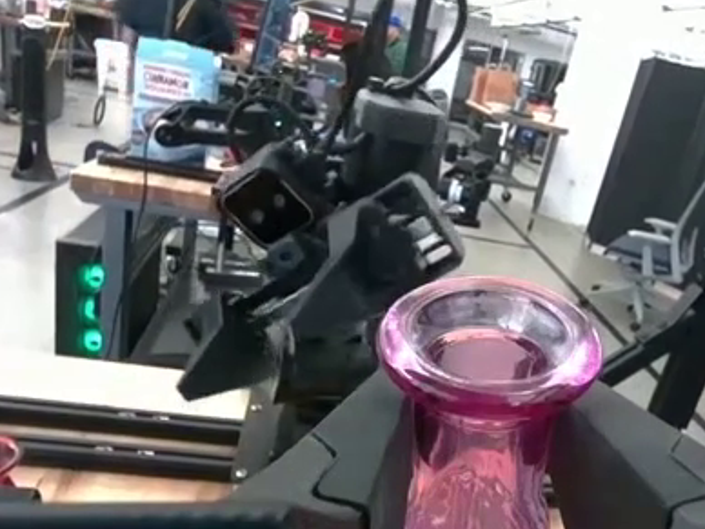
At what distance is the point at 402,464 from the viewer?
0.080m

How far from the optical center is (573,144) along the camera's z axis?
18.080 ft

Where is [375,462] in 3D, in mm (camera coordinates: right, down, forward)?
(3, 23, 67)

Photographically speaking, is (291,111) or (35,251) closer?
(291,111)

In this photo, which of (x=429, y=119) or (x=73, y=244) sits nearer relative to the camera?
(x=429, y=119)

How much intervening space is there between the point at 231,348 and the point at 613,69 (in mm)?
5783

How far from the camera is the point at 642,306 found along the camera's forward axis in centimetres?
370.1

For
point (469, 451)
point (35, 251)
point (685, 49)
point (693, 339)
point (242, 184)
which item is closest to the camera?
point (469, 451)

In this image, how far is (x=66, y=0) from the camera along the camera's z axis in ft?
17.063

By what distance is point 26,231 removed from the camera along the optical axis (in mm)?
3310

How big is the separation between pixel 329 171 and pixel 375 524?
1.041 ft

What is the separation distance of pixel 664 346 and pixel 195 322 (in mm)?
430

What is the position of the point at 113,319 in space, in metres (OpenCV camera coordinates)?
(-0.685, 0.160, 1.807)

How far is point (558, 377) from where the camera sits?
82 millimetres

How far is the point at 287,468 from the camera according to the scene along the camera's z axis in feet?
0.219

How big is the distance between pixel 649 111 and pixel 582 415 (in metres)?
4.730

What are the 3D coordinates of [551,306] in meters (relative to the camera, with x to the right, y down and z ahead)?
(0.033, 0.007, 0.094)

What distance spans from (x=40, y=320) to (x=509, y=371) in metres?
2.729

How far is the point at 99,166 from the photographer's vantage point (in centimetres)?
158.8

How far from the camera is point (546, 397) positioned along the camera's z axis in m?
0.079

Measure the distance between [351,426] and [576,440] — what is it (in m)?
0.032

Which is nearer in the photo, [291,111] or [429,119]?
[429,119]

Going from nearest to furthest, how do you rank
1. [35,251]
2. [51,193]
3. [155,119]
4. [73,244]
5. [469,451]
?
[469,451] < [155,119] < [73,244] < [35,251] < [51,193]
